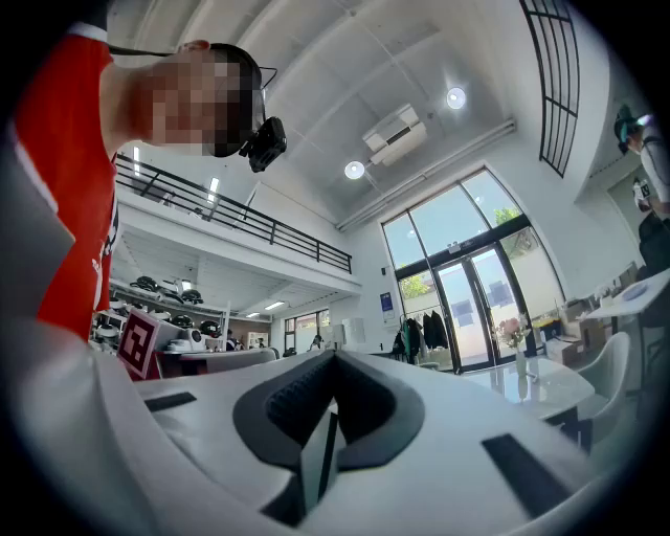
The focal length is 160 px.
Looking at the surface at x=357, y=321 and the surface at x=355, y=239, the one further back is the surface at x=355, y=239.
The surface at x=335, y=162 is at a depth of 4.3 m.
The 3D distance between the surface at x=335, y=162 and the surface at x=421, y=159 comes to 2.6 m.
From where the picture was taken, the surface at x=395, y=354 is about 3.1 m away.
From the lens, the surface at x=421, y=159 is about 3.9 m away.
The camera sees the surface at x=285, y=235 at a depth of 3.7 m.
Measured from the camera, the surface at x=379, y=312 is 4.0 m away.
